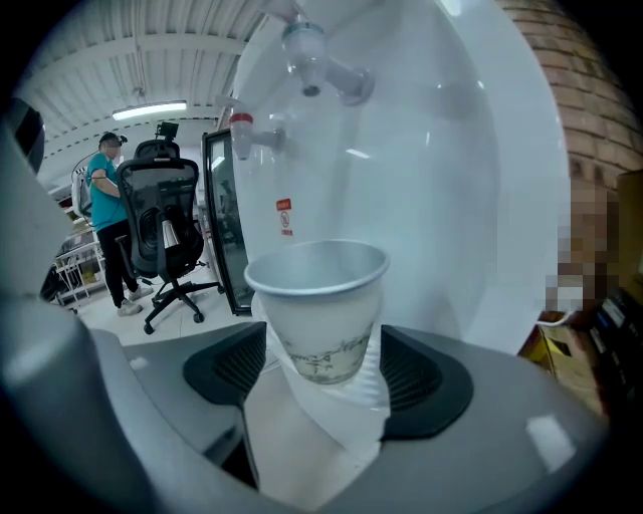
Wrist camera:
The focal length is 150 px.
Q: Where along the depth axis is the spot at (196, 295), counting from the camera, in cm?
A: 97.9 cm
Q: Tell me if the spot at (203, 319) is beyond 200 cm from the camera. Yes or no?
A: no
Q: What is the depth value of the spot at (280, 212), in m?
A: 0.164 m
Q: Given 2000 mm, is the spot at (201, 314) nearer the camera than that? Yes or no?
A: yes
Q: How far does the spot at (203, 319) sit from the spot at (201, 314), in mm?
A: 33 mm
